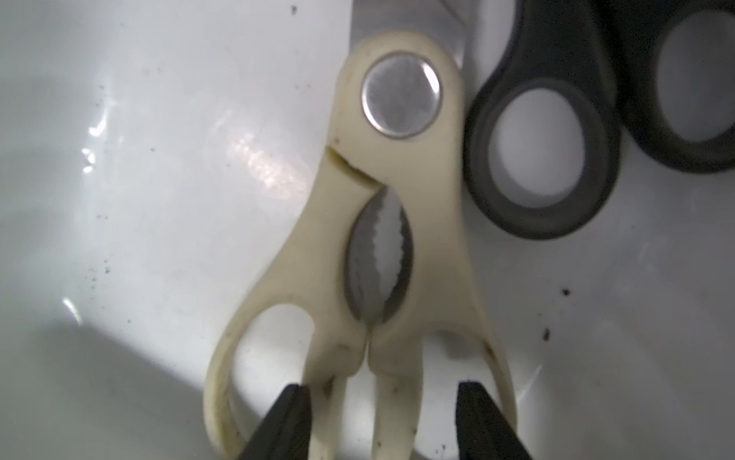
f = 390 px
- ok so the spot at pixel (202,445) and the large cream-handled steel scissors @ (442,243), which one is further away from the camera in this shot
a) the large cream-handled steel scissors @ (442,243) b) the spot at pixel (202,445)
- b)
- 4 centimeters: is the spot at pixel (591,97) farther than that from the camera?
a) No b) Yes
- b)
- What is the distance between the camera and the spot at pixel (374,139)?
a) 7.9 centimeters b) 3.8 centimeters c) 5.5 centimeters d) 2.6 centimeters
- a)
